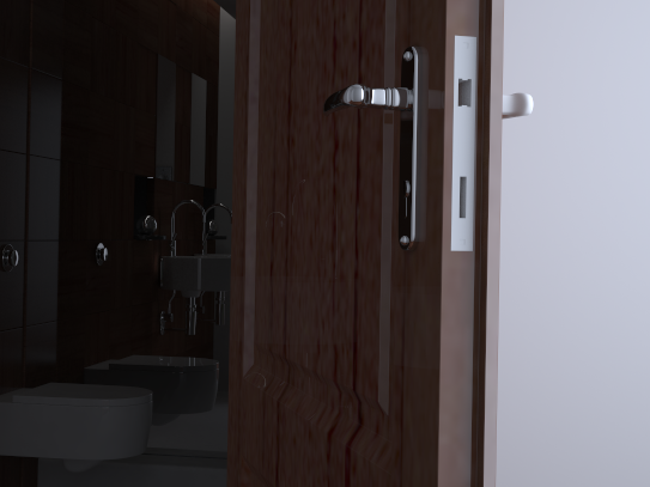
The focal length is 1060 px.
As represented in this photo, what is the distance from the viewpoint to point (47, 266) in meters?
4.06

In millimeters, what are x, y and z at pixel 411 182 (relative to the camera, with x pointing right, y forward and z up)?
(58, 712, 41)

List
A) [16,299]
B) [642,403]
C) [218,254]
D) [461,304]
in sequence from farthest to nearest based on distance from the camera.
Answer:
[218,254]
[16,299]
[642,403]
[461,304]

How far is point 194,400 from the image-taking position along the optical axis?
4.09m

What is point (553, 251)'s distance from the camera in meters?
1.32

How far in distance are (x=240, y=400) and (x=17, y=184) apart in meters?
2.77

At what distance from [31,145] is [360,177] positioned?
326cm

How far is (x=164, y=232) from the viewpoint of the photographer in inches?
162

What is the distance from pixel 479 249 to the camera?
0.68 meters

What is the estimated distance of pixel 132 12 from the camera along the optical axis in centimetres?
412

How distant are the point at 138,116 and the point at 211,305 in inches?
31.2

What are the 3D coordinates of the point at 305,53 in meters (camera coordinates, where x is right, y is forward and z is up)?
(-0.02, 1.01, 0.18)

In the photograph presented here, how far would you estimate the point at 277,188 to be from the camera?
3.66 feet

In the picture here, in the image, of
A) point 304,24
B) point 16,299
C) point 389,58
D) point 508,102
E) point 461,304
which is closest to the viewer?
point 461,304

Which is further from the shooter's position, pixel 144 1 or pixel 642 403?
pixel 144 1

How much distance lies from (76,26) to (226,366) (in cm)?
146

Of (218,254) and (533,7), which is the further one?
(218,254)

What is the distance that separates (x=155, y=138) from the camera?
411 cm

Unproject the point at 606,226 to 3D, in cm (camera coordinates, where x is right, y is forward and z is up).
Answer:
(34, 131, 2)

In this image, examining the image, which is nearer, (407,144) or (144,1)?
(407,144)

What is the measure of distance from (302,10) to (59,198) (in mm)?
3299

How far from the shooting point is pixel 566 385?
1315mm

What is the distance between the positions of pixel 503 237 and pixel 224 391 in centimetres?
287
